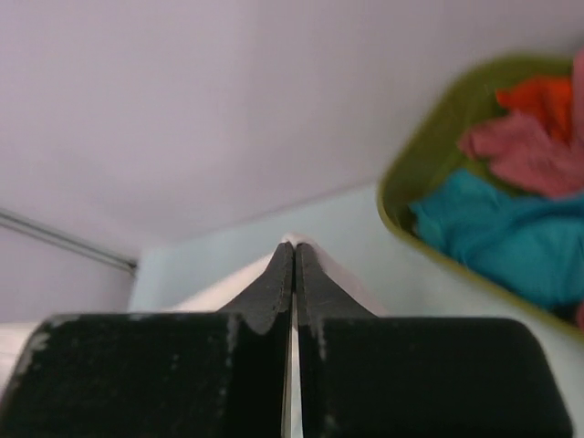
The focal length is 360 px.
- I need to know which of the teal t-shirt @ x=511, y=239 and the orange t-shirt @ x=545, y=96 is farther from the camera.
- the orange t-shirt
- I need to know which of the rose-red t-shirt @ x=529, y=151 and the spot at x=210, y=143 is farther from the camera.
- the spot at x=210, y=143
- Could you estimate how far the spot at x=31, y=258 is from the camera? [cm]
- 81.6cm
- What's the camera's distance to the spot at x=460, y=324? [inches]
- 1.5in
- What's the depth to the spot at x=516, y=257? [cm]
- 39.0cm
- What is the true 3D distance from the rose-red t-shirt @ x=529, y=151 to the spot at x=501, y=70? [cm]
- 11.7cm
